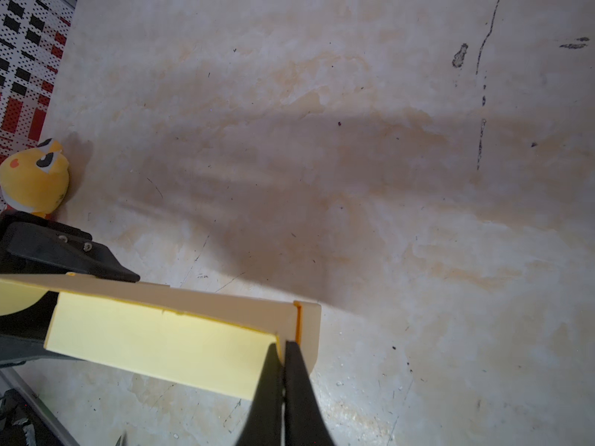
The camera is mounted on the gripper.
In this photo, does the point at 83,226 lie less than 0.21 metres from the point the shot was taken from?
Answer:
no
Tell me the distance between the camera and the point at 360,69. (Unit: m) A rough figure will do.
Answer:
0.27 metres
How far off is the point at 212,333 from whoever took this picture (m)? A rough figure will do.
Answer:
0.11 metres
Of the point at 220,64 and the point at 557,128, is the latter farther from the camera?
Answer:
no
